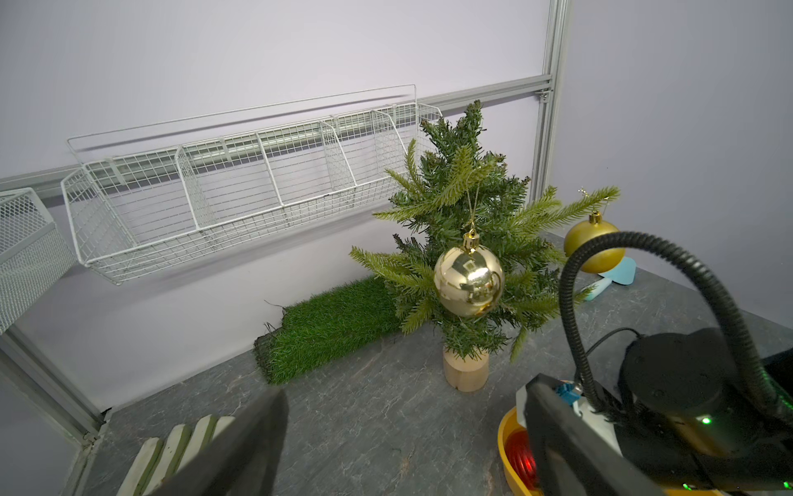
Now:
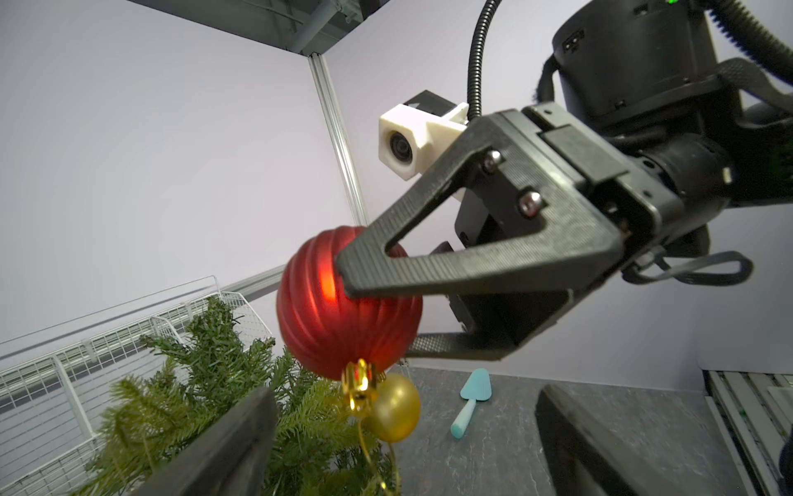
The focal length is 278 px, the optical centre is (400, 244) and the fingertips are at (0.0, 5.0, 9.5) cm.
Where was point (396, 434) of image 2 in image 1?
[596, 267]
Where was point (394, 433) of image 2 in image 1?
[595, 265]
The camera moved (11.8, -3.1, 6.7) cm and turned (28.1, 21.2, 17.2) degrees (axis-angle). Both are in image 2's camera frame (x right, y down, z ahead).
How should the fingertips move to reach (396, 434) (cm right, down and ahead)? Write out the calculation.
In image 1: (596, 267)
Lens distortion: small
Without the rotation = (596, 267) rotated by (-28.1, -21.2, -17.2) degrees = (500, 358)
Disparity in x = 500 - 396 = 104 px
Pixels from centre = 500 - 400 = 100 px
Depth = (focal length * move right - pixels from centre * move ahead) / disparity = (278 * 11.8 - 100 * 6.7) / 104 = (3280.4 - 670) / 104 = 2610.4 / 104 = 25.1 cm
Right of the camera ≈ -0.3 cm
Down from the camera ≈ 16.1 cm
From the fingertips = (right, down, depth) - fingertips = (-0.3, 16.1, 25.1) - (0.0, 5.0, 9.5) = (-0.3, 11.1, 15.6) cm
Between the fingers? no
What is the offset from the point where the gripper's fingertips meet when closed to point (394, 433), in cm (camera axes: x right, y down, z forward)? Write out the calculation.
In image 1: (595, 265)
Lens distortion: small
Without the rotation = (595, 265) rotated by (-28.1, -21.2, -17.2) degrees = (498, 357)
Disparity in x = 498 - 394 = 104 px
Pixels from centre = 498 - 400 = 98 px
Depth = (focal length * move right - pixels from centre * move ahead) / disparity = (278 * 11.8 - 98 * 6.7) / 104 = (3280.4 - 656.6) / 104 = 2623.8 / 104 = 25.2 cm
Right of the camera ≈ -0.5 cm
Down from the camera ≈ 16.0 cm
From the fingertips = (right, down, depth) - fingertips = (-0.5, 16.0, 25.2) - (0.0, 5.0, 9.5) = (-0.5, 11.0, 15.7) cm
Between the fingers? no
